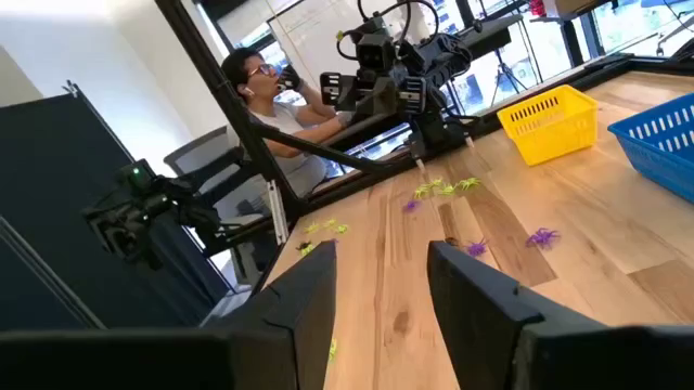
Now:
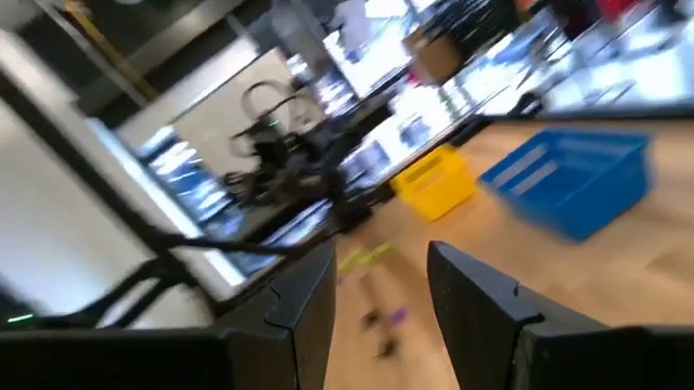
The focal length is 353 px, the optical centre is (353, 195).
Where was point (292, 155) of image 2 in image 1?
[395, 65]
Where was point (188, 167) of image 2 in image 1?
[279, 68]
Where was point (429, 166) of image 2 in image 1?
[543, 106]
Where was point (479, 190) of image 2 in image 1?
[603, 141]
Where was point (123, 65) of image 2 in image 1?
out of view
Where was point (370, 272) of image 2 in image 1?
[449, 203]
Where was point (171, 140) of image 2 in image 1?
[269, 38]
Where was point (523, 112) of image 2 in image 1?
[692, 57]
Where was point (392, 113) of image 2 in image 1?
[507, 42]
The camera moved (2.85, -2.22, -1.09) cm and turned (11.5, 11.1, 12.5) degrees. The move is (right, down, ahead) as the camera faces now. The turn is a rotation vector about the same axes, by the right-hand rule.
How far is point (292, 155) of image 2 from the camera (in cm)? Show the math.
Match in image 1: (395, 65)
Lens distortion: small
Without the rotation = (395, 65) rotated by (-11.5, -11.1, -12.5) degrees = (306, 142)
Disparity in x = 306 - 292 = 14 px
Pixels from centre = 306 - 353 = -47 px
Depth = (focal length · move right - pixels from centre · move ahead) / disparity = (353 · 2.85 - (-47) · (-1.09)) / 14 = (1006.05 - 51.23) / 14 = 954.82 / 14 = 68.2 cm
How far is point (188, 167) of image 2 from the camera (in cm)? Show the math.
Match in image 1: (279, 68)
Lens distortion: small
Without the rotation = (279, 68) rotated by (-11.5, -11.1, -12.5) degrees = (190, 164)
Disparity in y = 164 - 167 = -3 px, too small to triangulate
Depth ≈ 283.0 cm
